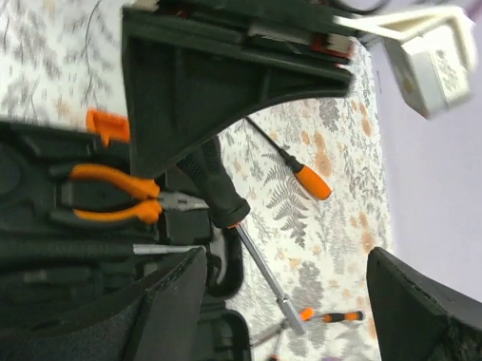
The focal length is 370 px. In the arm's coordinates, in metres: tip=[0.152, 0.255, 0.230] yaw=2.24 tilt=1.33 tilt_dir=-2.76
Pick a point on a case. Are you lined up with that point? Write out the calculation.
Case: pixel (24, 297)
Spot straight below the gripper: (82, 291)
Offset right in the image ≈ -0.037 m
Offset up in the image ≈ -0.008 m
Image right, in the arm's axes = (cos(yaw), sin(yaw)) = (cos(2.24), sin(2.24)) = (-0.620, 0.784)
Image up, in the arm's axes = (-sin(yaw), cos(yaw)) = (-0.784, -0.620)
Move = offset right · image right + offset up · image up = -0.037 · (-0.620, 0.784) + (-0.008) · (-0.784, -0.620) = (0.029, -0.024) m
Goal = tip + move = (0.152, 0.255) + (0.029, -0.024) = (0.181, 0.231) m
Distance to move = √(0.029² + (-0.024)²) = 0.038 m
Lined up (within 0.02 m)? 0.038 ≥ 0.02, so no
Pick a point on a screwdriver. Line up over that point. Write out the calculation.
Screwdriver: pixel (309, 180)
Spot straight below the gripper: (82, 291)
Offset right in the image ≈ 0.293 m
Offset up in the image ≈ 0.187 m
Image right, in the arm's axes = (cos(yaw), sin(yaw)) = (cos(2.24), sin(2.24)) = (-0.620, 0.784)
Image up, in the arm's axes = (-sin(yaw), cos(yaw)) = (-0.784, -0.620)
Move = offset right · image right + offset up · image up = 0.293 · (-0.620, 0.784) + 0.187 · (-0.784, -0.620) = (-0.328, 0.114) m
Goal = tip + move = (0.152, 0.255) + (-0.328, 0.114) = (-0.176, 0.369) m
Distance to move = √((-0.328)² + 0.114²) = 0.347 m
Lined up before the move (within 0.02 m)? 0.347 ≥ 0.02, so no
